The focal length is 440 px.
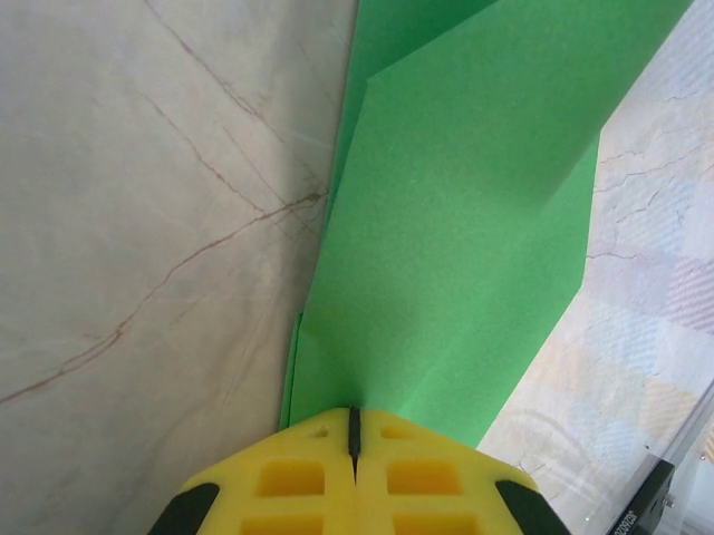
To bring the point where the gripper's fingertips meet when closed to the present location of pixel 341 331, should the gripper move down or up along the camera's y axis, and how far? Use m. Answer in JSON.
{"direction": "up", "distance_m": 0.024}

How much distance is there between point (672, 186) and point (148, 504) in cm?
23.2

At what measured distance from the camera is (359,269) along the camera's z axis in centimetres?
7.8

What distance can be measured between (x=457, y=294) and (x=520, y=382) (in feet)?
0.235

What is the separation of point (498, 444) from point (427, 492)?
8.9 cm

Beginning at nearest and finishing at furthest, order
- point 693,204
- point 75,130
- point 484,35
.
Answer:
point 75,130 < point 484,35 < point 693,204

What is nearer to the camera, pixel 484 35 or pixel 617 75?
pixel 484 35

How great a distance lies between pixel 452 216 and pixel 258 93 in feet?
0.139

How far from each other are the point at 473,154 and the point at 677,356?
31.4 centimetres

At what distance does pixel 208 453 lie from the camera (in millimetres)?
74

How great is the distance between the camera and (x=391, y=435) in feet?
0.260

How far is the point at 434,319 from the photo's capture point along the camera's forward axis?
0.304 feet

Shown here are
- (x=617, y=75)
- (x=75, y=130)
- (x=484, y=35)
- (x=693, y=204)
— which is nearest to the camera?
(x=75, y=130)

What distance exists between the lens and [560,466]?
19.9 centimetres

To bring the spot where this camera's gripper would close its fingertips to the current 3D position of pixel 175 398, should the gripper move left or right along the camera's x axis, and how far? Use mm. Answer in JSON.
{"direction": "left", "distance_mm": 28}

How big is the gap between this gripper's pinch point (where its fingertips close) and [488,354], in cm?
4.5

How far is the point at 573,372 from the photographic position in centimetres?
17.7

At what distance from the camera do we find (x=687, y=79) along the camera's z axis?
173 mm

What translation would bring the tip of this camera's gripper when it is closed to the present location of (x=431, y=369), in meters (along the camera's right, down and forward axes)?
(0.018, -0.012, 0.008)

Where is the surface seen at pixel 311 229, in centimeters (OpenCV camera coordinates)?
(-0.7, -0.7, 7.6)

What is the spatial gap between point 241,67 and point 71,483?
0.063 metres

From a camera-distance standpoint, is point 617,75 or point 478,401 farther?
point 478,401

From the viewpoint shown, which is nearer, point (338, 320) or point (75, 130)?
point (75, 130)

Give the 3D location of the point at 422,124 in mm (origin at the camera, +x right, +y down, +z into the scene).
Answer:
(12, -25, 75)

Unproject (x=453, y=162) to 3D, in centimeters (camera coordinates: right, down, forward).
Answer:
(1.9, -2.0, 8.0)

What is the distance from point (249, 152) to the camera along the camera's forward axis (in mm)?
65

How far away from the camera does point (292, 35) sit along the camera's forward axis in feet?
0.211
